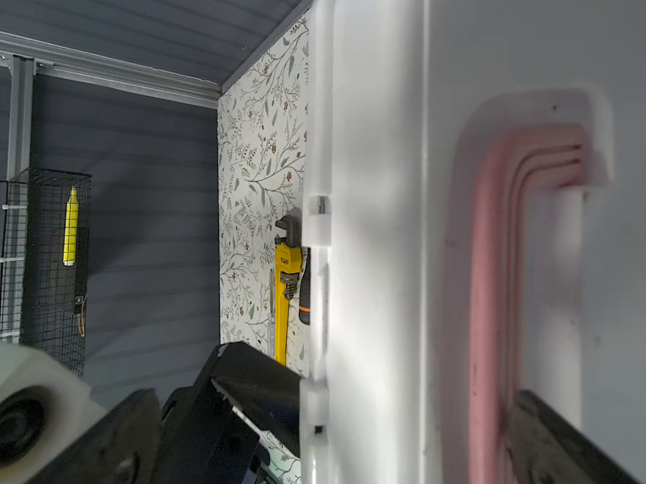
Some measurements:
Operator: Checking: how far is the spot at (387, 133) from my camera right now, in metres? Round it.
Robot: The depth is 0.09 m.
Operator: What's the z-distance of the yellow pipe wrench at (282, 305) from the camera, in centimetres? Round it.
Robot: Around 58 cm.
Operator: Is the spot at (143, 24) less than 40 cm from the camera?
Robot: no
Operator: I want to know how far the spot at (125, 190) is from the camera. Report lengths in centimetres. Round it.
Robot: 79 cm or so.
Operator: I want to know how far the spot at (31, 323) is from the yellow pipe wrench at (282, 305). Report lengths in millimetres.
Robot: My estimate is 482 mm.
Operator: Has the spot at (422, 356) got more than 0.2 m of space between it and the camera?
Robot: no
